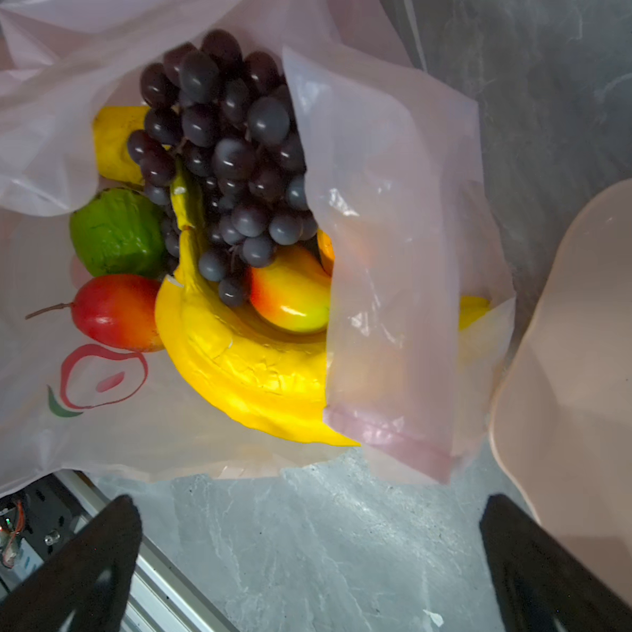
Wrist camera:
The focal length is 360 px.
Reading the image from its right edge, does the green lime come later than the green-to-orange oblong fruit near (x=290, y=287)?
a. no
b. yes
b
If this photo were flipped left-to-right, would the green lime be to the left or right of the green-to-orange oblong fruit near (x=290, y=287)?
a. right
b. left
a
